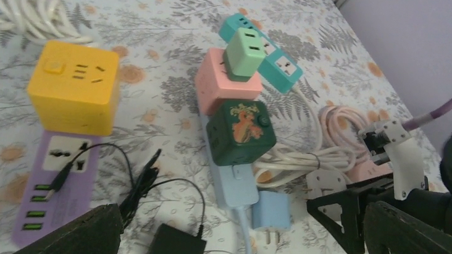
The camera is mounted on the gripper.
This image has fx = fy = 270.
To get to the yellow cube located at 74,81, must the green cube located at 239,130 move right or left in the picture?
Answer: left
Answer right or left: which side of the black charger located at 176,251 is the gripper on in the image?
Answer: right
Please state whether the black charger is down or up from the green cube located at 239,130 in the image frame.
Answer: down
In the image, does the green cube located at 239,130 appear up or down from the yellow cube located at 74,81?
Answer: down
